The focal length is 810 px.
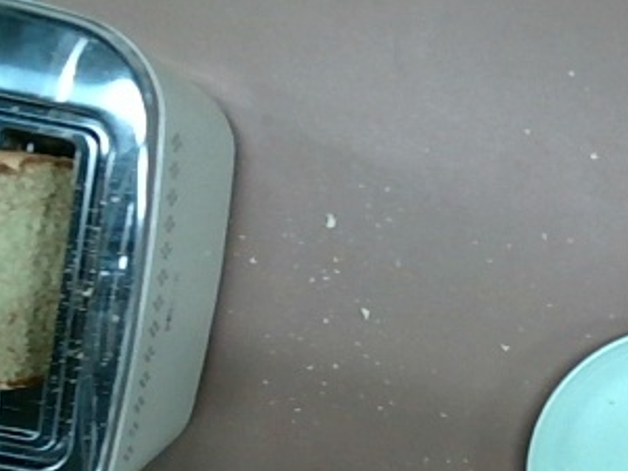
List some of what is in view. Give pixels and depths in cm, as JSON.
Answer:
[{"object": "toaster", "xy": [188, 276], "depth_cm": 46.4}]

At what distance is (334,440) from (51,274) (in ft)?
0.772

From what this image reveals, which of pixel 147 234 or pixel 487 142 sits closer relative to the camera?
pixel 147 234

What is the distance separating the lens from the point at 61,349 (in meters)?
0.386

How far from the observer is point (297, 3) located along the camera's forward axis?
0.553m

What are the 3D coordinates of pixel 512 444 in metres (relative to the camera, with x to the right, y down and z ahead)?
(0.137, 0.145, 0.538)

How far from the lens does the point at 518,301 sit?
537 millimetres

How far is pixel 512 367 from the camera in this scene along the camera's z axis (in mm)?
538

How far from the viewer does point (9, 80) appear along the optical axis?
0.385 m

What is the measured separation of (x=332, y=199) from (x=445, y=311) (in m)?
0.107

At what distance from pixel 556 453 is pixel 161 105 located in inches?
13.33

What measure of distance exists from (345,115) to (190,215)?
14.8 centimetres

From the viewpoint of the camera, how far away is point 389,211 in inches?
21.53

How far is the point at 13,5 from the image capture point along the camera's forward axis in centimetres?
38.7

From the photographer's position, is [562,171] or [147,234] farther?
[562,171]

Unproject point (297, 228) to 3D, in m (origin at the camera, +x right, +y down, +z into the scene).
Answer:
(-0.010, -0.004, 0.554)

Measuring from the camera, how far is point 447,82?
21.36 inches

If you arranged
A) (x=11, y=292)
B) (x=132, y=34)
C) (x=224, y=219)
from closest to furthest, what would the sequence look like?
(x=11, y=292) → (x=224, y=219) → (x=132, y=34)
